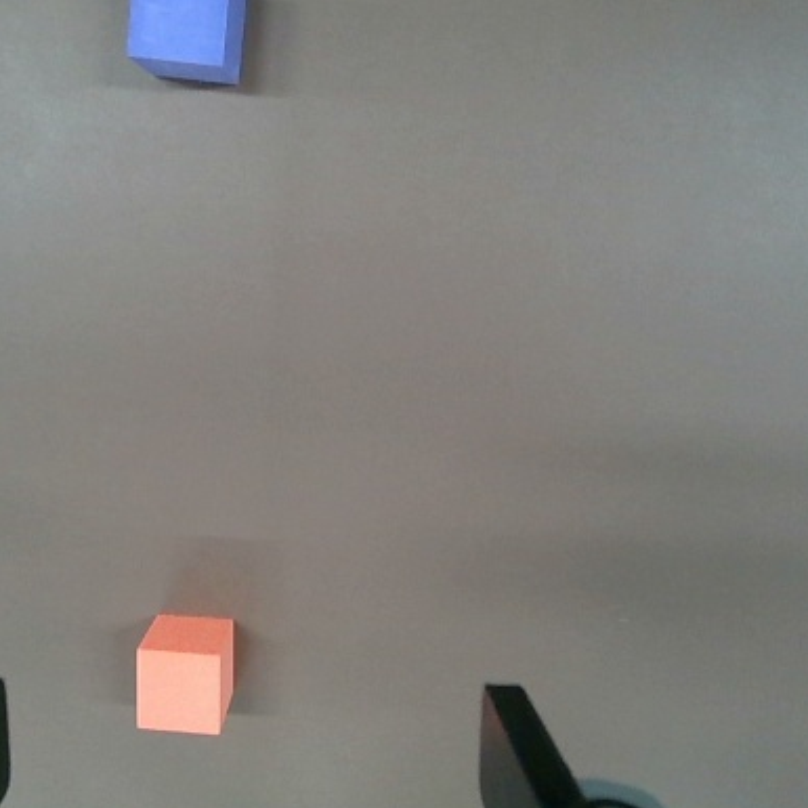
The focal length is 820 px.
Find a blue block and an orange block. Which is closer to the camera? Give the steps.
Blue block: pixel (185, 17), depth ≈ 48.3 cm
Orange block: pixel (185, 653), depth ≈ 57.6 cm
Comparison: 48.3 < 57.6
Closer: blue block
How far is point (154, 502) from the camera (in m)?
0.613
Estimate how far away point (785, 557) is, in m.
0.586
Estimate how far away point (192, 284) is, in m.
0.577
